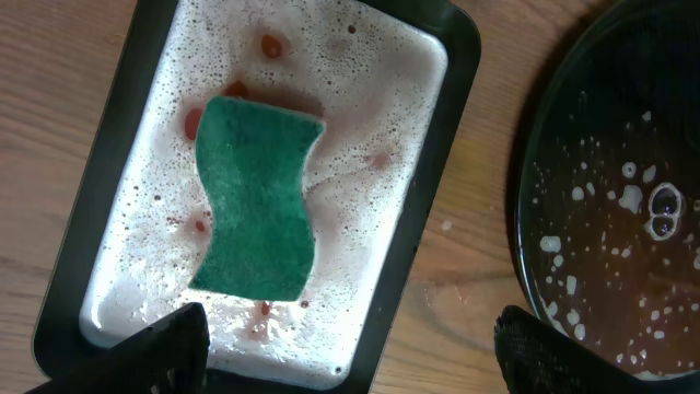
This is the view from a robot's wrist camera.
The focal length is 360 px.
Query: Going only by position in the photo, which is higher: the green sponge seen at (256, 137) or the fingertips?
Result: the green sponge seen at (256, 137)
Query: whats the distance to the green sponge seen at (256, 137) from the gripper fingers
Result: 14.5 cm
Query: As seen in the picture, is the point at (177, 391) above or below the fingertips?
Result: below
